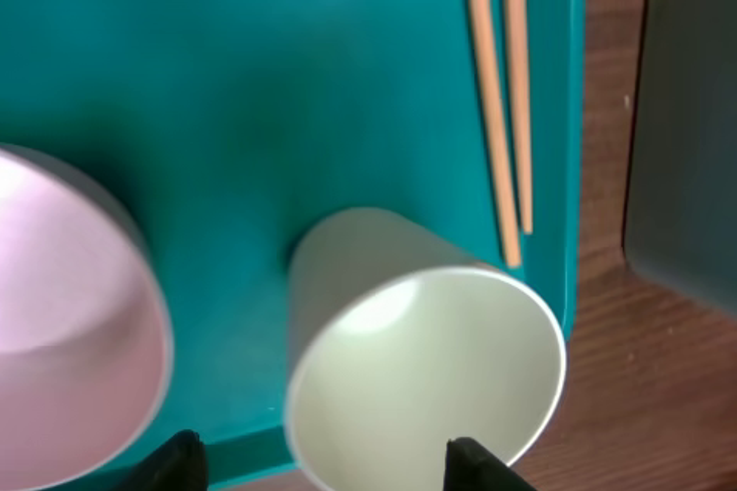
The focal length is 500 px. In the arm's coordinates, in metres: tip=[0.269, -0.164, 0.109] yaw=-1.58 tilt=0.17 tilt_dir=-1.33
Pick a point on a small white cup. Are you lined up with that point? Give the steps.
Small white cup: pixel (427, 346)
Where the gripper would land: (304, 371)
Error right in the picture ≈ 0.052 m
Error up in the picture ≈ -0.030 m (as if seen from straight overhead; perspective puts the point's pixel above the landing spot)
Picture right, in the arm's axes = (cos(yaw), sin(yaw)) = (cos(-1.58), sin(-1.58)) = (-0.009, -1.000)
Picture up, in the arm's axes = (-sin(yaw), cos(yaw)) = (1.000, -0.009)
Move = error right × picture right + error up × picture up = 0.052 × (-0.009, -1.000) + (-0.030) × (1.000, -0.009) = (-0.030, -0.052) m
Target = tip + move = (0.269, -0.164) + (-0.030, -0.052) = (0.239, -0.216) m
Length of the move = √((-0.030)² + (-0.052)²) = 0.060 m
Lined up (within 0.02 m)? 0.060 ≥ 0.02, so no
